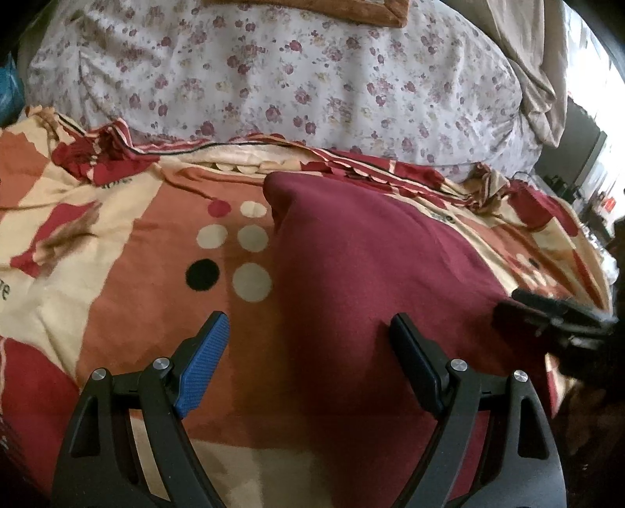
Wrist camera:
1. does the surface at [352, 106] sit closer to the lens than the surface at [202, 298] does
No
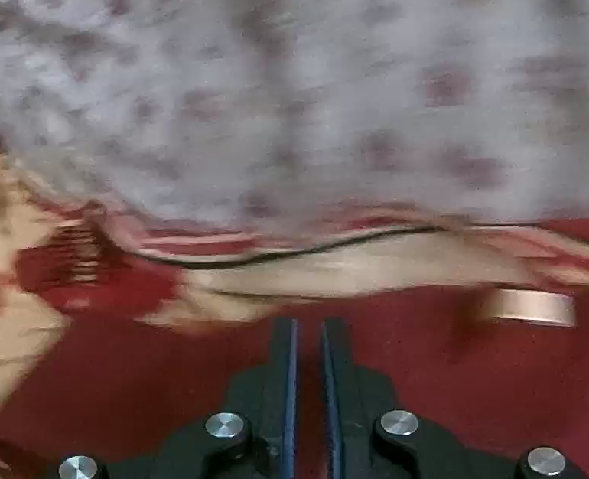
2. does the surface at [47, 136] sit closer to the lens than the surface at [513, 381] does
No
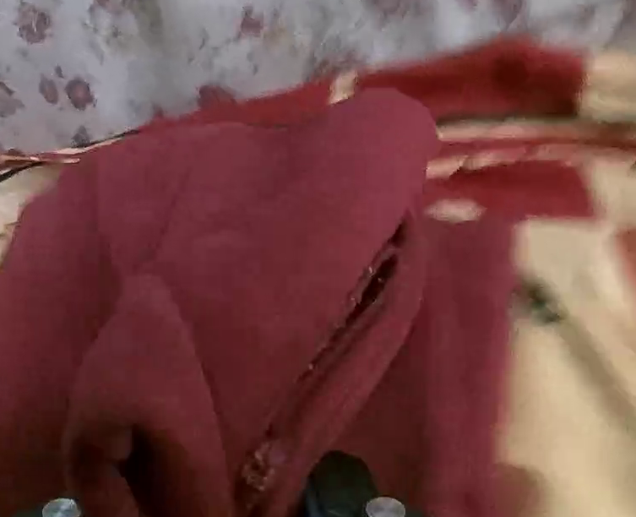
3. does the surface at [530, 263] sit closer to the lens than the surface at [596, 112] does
Yes
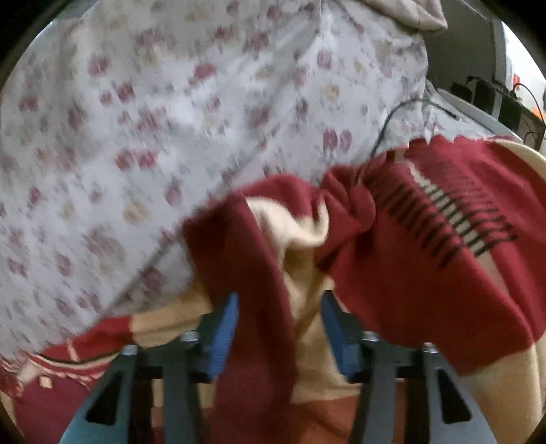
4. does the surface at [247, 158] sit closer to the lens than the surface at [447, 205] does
No
